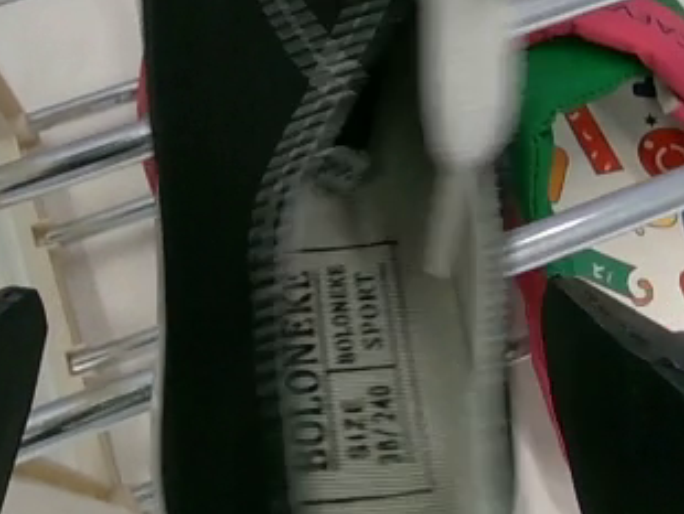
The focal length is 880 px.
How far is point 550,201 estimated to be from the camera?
31.9 cm

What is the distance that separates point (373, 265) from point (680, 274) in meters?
0.219

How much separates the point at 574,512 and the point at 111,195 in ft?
0.794

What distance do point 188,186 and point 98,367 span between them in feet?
0.779

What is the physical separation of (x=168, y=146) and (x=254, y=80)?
24mm

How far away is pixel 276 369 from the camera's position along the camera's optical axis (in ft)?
0.426

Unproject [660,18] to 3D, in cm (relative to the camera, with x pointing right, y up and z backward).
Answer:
(11.5, 8.6, -31.1)

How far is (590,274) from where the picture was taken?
31.6cm

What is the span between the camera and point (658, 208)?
197mm

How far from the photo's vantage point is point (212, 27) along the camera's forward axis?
0.498 feet

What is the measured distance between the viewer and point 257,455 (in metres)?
0.129

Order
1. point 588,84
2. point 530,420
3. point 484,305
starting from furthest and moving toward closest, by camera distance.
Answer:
point 530,420 > point 588,84 > point 484,305

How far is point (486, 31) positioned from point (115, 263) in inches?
11.62

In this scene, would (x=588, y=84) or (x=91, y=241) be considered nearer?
(x=588, y=84)

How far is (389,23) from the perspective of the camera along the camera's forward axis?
12.8cm

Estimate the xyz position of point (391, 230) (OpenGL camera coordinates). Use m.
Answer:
(0.008, 0.004, -0.136)

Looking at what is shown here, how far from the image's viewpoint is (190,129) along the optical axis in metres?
0.151

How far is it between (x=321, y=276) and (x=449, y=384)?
2.5 cm

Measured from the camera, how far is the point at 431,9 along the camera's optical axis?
121mm

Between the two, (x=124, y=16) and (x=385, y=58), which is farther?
(x=124, y=16)

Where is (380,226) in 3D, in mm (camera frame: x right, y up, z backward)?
(6, 5, -136)

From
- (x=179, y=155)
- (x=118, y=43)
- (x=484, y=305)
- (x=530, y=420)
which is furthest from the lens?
(x=118, y=43)

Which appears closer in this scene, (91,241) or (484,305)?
(484,305)
